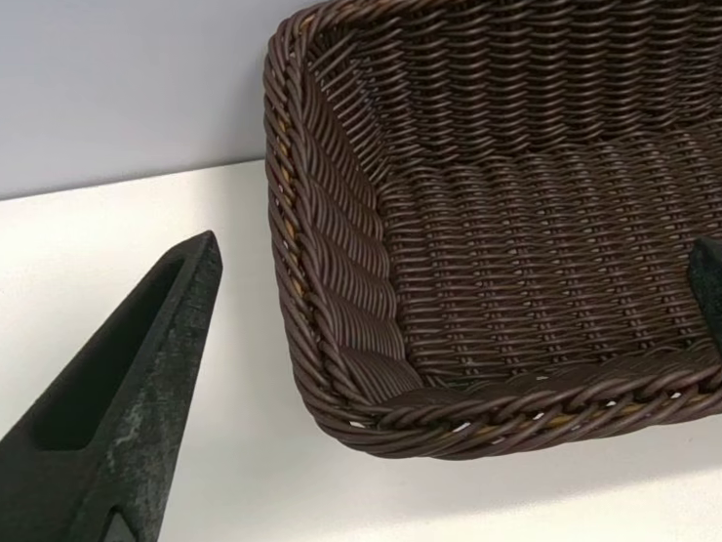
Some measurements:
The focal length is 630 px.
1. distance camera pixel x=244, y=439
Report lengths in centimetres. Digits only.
30.7
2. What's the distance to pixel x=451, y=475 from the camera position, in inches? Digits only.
11.3
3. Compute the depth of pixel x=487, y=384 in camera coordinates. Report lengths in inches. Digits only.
11.4
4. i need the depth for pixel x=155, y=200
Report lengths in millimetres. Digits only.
376
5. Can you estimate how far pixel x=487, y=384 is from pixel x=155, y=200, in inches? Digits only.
8.6
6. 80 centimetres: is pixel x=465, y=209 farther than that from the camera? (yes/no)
no
